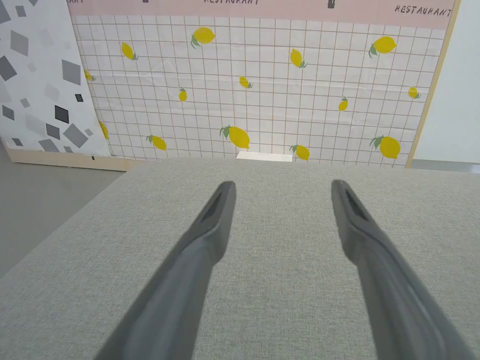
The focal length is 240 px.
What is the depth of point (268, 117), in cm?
91.1
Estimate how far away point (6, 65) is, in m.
0.869
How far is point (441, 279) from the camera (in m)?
0.228
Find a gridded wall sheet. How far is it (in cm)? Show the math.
Pixel: (215, 86)
Edge pixels: (89, 84), (427, 95)
Size in pixels = sqrt((427 - 89)^2 + (95 - 84)^2) = 338 px
Physical size: about 122.9 cm
Distance from the camera = focal length * physical size / size in pixels = 240 * 122.9 / 338 = 87.3 cm
